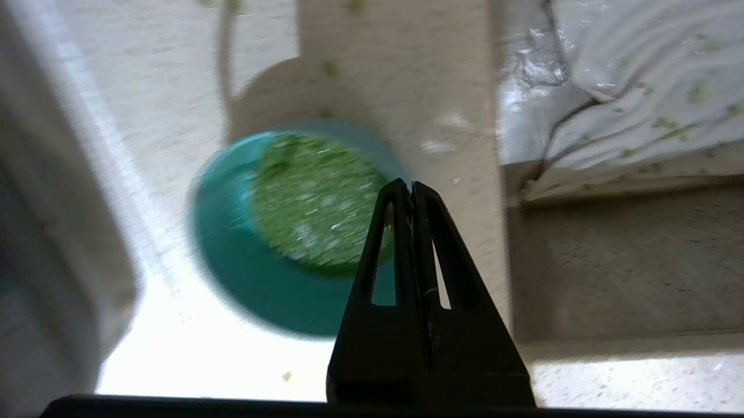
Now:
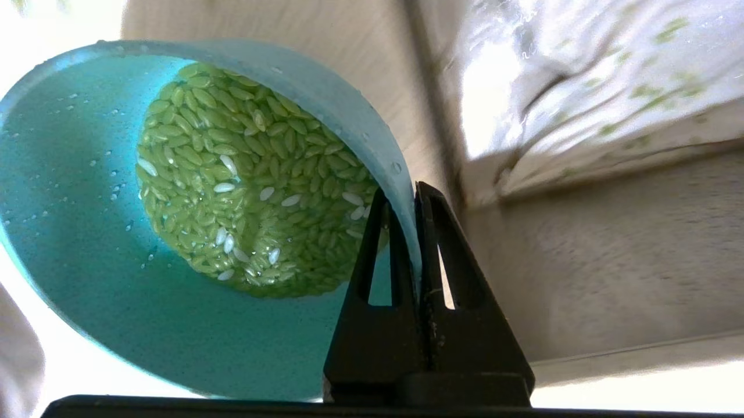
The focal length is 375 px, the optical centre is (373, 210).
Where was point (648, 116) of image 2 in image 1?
[664, 145]
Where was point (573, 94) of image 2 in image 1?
[602, 119]
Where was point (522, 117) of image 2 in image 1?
[552, 133]
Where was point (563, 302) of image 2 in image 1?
[576, 296]
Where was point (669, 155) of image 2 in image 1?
[678, 183]
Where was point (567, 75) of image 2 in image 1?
[598, 101]
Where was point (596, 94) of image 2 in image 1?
[621, 121]
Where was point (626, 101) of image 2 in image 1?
[647, 129]
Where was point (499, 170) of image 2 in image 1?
[524, 179]
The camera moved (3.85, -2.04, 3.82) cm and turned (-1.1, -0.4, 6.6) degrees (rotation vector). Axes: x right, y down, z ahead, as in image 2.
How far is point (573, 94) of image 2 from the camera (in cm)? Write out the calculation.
Same point in image 1: (602, 119)
Lens distortion: small
With the camera's turn undone = (602, 119) rotated by (1.1, 0.4, -6.6) degrees = (594, 85)
Disparity in x = 594 - 573 = 21 px
Pixels from centre = 594 - 373 = 221 px
Depth = (focal length * move right - pixels from centre * move ahead) / disparity = (375 * 3.85 - 221 * 3.82) / 21 = (1443.75 - 844.22) / 21 = 599.53 / 21 = 28.5 cm
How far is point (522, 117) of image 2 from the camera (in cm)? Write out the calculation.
Same point in image 1: (552, 133)
Lens distortion: small
With the camera's turn undone = (552, 133) rotated by (1.1, 0.4, -6.6) degrees = (546, 105)
Disparity in x = 546 - 522 = 24 px
Pixels from centre = 546 - 373 = 173 px
Depth = (focal length * move right - pixels from centre * move ahead) / disparity = (375 * 3.85 - 173 * 3.82) / 24 = (1443.75 - 660.86) / 24 = 782.89 / 24 = 32.6 cm
